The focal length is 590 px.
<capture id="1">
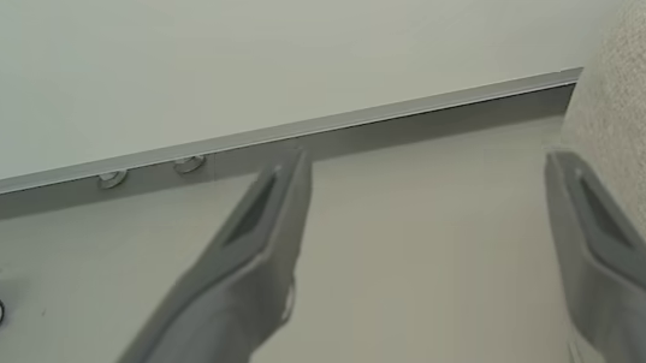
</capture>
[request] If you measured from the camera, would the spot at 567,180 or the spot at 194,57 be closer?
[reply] the spot at 567,180
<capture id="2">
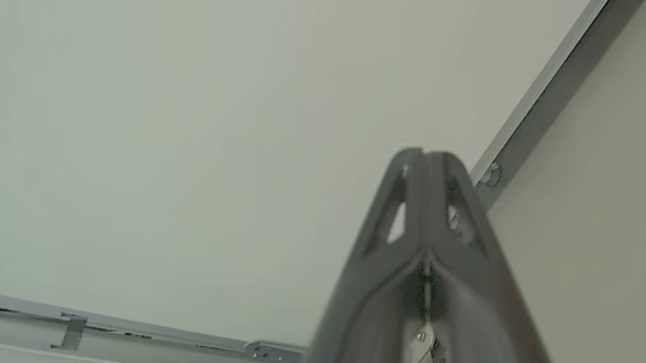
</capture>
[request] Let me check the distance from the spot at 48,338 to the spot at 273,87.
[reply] approx. 18.0 in
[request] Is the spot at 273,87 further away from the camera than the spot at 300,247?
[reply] no
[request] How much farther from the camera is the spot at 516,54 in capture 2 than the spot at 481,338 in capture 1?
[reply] 7.0 in
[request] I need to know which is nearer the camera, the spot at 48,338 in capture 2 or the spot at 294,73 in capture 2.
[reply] the spot at 294,73 in capture 2
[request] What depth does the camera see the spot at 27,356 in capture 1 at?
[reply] approx. 25.2 in
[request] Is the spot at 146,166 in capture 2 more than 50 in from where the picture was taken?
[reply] no
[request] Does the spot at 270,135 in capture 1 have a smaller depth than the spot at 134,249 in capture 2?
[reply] yes
